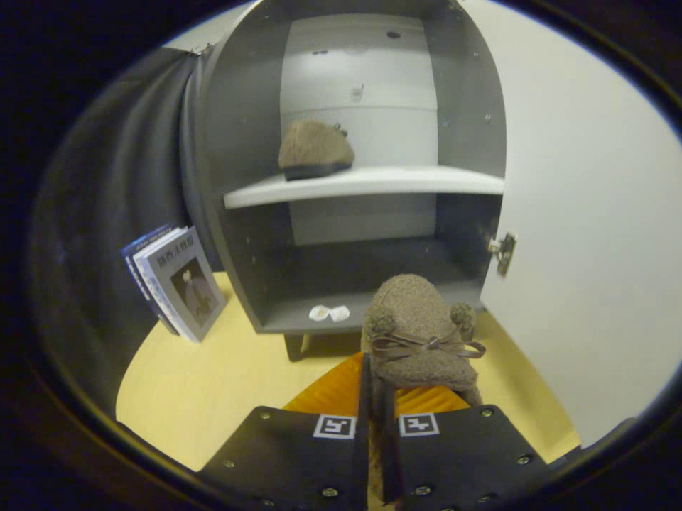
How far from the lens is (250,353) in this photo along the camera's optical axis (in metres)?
0.409

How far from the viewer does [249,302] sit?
0.934ft

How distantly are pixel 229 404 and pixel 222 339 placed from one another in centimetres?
18.9

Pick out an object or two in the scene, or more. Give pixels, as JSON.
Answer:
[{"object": "open cabinet", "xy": [344, 177]}, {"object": "fuzzy slipper", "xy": [420, 333]}]

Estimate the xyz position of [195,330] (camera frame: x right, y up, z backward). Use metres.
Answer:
(-0.343, -0.187, -0.433)

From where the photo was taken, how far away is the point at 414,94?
1.195 ft

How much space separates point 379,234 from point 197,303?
1.569 ft

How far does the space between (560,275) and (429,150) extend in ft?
1.306

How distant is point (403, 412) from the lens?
7.0 cm

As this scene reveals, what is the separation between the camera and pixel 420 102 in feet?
1.221

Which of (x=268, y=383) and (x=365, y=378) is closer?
(x=365, y=378)

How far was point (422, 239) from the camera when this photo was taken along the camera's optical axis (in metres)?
0.540

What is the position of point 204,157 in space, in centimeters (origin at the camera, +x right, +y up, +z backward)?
(-14.5, 11.5, -18.9)

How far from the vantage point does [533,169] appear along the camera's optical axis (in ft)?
0.546

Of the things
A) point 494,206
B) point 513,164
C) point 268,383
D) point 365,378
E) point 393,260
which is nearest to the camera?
point 365,378

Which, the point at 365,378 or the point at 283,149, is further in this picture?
the point at 283,149

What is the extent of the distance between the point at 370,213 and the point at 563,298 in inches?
17.32

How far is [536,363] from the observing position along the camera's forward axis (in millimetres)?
167
